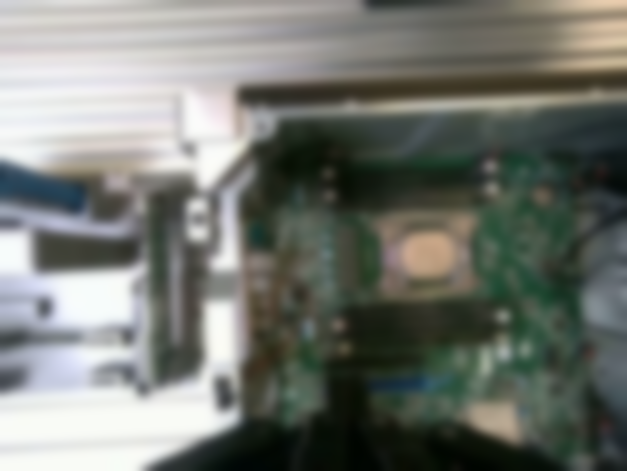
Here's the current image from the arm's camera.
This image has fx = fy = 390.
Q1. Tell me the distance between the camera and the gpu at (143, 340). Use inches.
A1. 12 inches from the camera.

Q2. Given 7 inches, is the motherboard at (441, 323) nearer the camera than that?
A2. No.

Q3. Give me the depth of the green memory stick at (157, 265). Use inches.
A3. The green memory stick at (157, 265) sits about 12 inches away.

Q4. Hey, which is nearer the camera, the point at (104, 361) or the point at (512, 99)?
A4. The point at (512, 99) is nearer the lens.

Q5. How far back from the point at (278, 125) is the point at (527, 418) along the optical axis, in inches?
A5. Depth difference is 5 inches.

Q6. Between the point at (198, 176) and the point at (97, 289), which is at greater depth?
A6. That's the point at (97, 289).

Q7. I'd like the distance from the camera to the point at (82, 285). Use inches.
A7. 15 inches from the camera.

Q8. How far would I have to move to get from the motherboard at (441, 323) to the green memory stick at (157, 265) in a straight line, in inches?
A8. Estimated: 10 inches.

